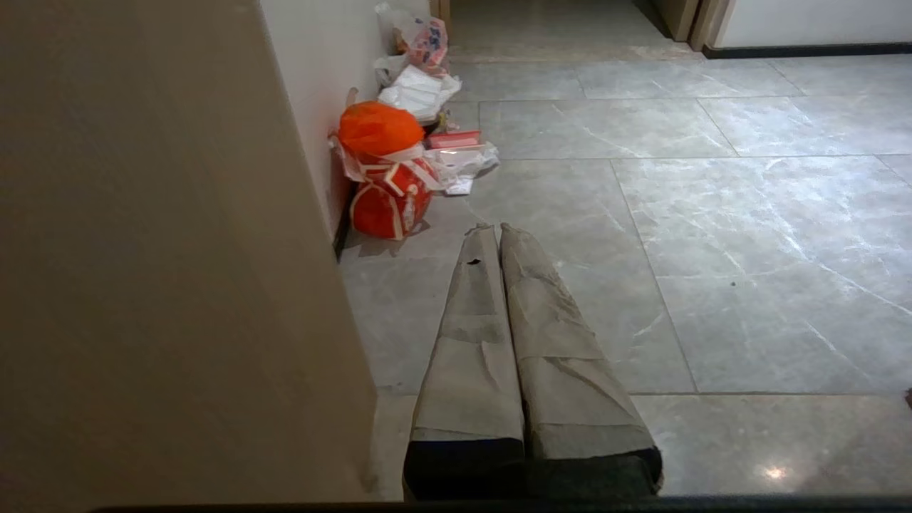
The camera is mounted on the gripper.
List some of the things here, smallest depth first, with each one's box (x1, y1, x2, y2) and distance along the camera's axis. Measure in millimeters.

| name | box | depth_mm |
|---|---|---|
| orange plastic bag | [338, 101, 425, 163] | 1027 |
| red bag | [337, 102, 441, 240] | 1049 |
| white plastic bag | [425, 142, 499, 195] | 1367 |
| white plastic bag | [378, 65, 461, 124] | 1537 |
| white plastic bag | [373, 55, 408, 88] | 1684 |

